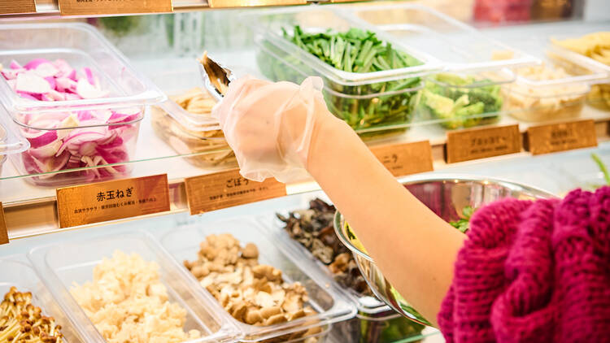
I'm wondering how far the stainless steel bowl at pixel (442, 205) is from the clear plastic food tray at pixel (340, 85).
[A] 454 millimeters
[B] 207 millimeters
[B]
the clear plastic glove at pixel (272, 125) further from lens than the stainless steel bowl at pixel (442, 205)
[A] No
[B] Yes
[A]
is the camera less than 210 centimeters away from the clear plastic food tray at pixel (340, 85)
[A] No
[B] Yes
[B]
